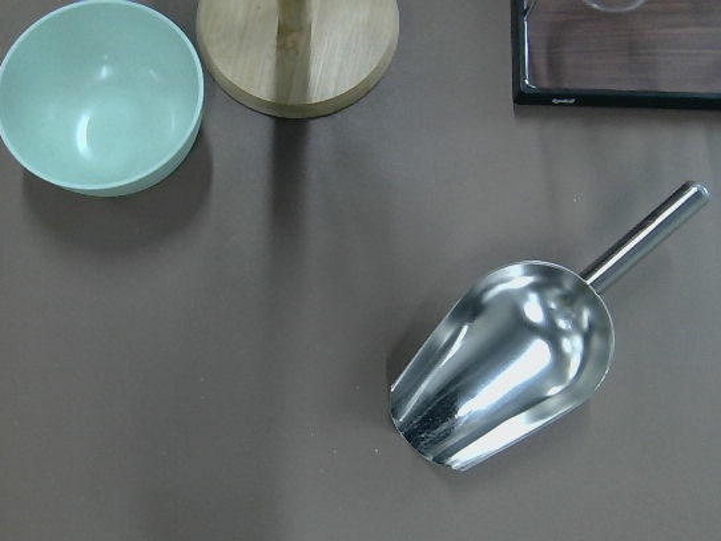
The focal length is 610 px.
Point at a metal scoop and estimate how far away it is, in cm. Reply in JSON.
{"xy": [520, 352], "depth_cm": 39.5}
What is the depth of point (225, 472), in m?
0.406
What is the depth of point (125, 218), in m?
0.439
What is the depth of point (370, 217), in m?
0.439
